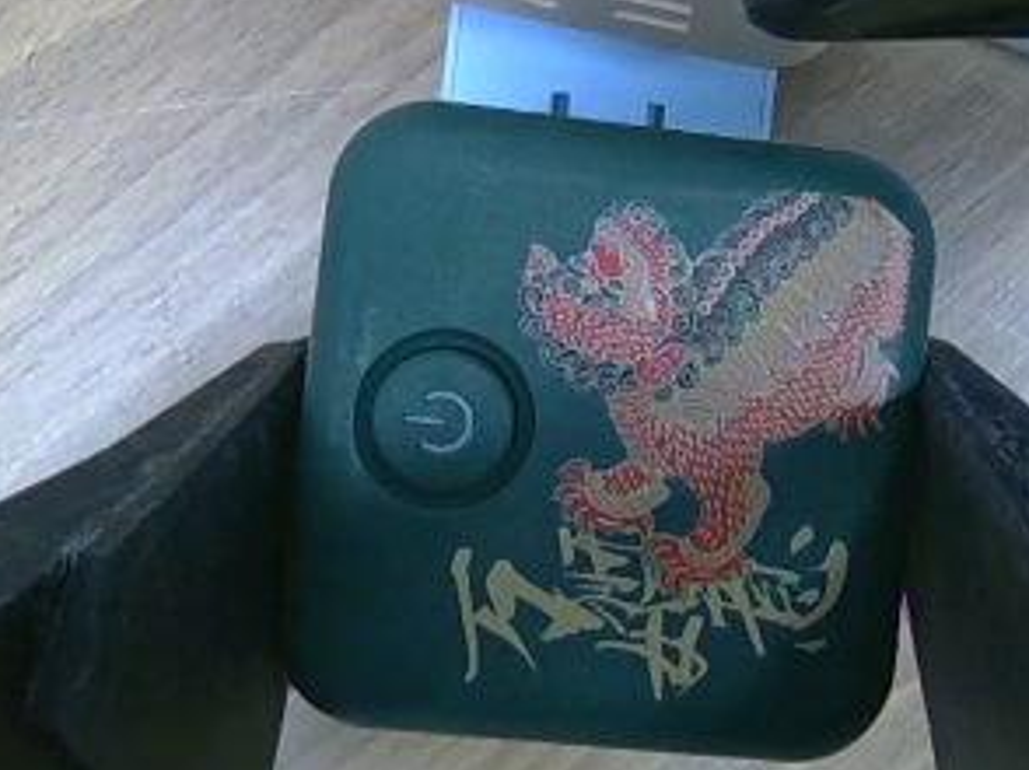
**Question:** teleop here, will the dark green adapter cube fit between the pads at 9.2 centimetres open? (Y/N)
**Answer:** Y.

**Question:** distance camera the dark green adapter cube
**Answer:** Around 12.0 centimetres.

